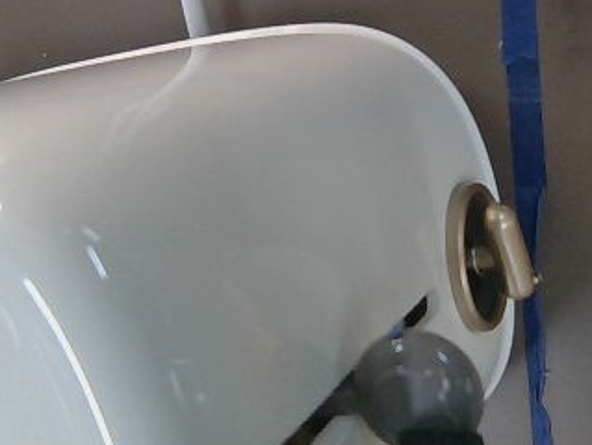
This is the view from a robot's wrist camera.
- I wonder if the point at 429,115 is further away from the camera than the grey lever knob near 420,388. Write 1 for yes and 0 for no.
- 1
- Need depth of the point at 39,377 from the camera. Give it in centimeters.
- 13.7 cm
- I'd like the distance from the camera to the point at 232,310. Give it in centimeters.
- 14.7 cm
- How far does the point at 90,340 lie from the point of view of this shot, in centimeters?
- 13.4 cm
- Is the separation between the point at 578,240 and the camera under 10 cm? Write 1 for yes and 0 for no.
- 0
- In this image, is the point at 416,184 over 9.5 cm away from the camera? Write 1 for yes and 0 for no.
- 1
